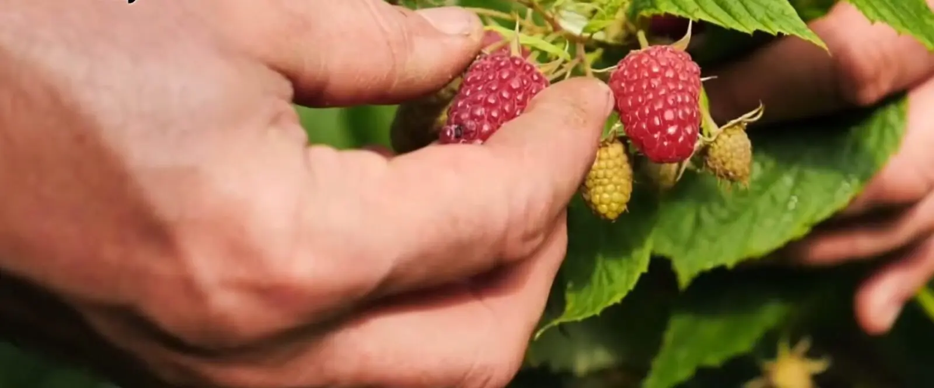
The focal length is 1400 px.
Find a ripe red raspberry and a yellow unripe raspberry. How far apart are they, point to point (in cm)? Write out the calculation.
Ripe red raspberry: pixel (658, 102), depth ≈ 26.3 cm
Yellow unripe raspberry: pixel (609, 180), depth ≈ 27.3 cm
Difference across the image ≈ 1.7 cm
Depth difference = 27.3 - 26.3 = 1.0 cm
Straight-line distance = sqrt(difference across the image^2 + depth difference^2) = sqrt(1.7^2 + 1.0^2) = 2.0 cm
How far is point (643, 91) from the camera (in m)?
0.27
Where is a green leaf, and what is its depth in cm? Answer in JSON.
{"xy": [776, 190], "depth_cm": 32.0}
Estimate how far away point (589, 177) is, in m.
0.28
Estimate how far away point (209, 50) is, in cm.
24.6
